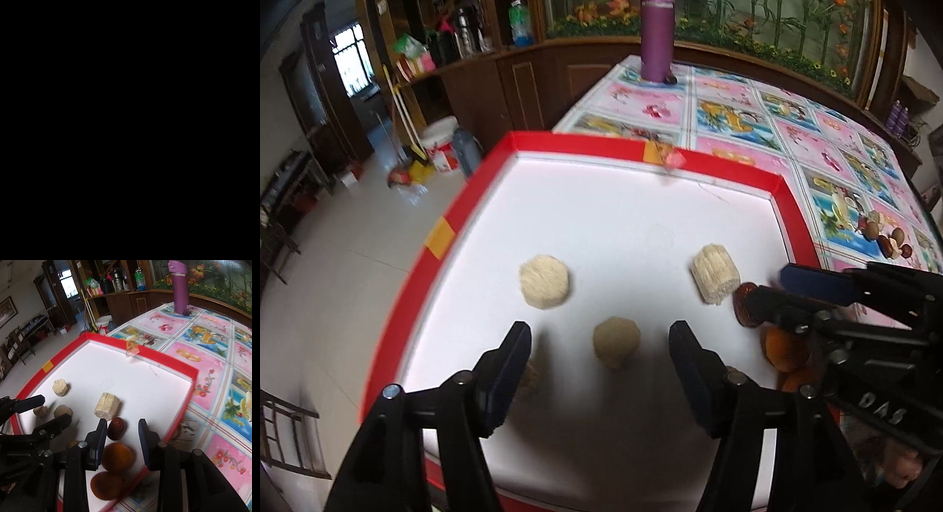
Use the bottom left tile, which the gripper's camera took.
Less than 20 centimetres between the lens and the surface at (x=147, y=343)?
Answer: No.
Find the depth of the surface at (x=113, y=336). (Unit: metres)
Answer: Its depth is about 0.286 metres.
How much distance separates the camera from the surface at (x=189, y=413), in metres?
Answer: I'd say 0.142 metres.
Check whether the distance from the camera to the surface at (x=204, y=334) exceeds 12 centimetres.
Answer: Yes.
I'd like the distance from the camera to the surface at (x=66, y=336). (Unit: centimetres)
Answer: Depth: 242.7 centimetres.
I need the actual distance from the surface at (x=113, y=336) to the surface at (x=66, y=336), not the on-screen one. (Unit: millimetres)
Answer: Looks like 2759 millimetres.
